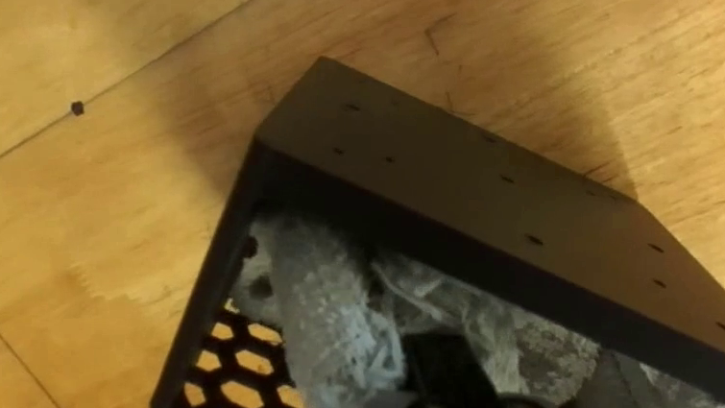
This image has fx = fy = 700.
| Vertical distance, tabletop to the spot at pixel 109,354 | 0.0 cm |
